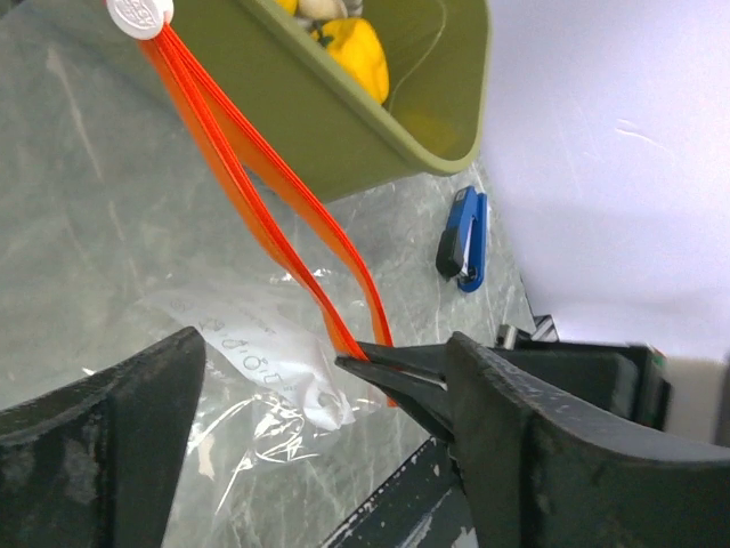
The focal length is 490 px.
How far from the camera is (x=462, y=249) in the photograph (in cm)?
63.4

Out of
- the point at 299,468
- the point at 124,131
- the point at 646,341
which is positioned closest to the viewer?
the point at 124,131

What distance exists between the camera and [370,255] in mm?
539

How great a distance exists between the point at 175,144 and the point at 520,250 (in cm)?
63.3

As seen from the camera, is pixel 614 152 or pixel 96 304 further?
pixel 614 152

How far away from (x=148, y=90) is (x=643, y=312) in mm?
741

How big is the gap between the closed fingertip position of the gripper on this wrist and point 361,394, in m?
0.342

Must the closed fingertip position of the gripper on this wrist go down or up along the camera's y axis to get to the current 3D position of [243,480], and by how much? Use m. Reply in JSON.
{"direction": "down", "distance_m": 0.140}

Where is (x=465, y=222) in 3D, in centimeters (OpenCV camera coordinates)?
(13.3, -6.8, 65.8)

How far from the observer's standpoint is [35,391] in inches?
11.14

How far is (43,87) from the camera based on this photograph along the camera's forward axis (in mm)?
320

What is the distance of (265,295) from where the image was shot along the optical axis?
0.424m

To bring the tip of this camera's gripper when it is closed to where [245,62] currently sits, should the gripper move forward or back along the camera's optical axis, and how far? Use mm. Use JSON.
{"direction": "forward", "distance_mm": 149}

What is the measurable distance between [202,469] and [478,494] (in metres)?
0.294

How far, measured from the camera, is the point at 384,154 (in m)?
0.348

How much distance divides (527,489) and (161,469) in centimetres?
8.0

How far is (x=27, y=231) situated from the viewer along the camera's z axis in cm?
29.6

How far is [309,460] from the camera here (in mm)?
423

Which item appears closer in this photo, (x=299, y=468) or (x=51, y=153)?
(x=51, y=153)

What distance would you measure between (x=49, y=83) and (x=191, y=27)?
0.119m

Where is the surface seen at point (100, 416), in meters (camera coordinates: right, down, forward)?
(-0.046, 0.025, 0.083)

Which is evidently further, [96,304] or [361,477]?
[361,477]

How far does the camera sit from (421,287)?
59.9cm

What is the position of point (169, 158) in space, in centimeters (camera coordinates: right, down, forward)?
(-15.4, -9.1, 38.0)

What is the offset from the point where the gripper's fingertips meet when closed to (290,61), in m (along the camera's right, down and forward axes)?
(-0.031, -0.143, 0.139)

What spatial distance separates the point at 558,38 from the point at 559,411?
0.781 m

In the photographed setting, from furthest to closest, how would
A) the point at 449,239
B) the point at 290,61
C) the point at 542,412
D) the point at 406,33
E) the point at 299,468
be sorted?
the point at 449,239 > the point at 406,33 > the point at 299,468 > the point at 290,61 > the point at 542,412
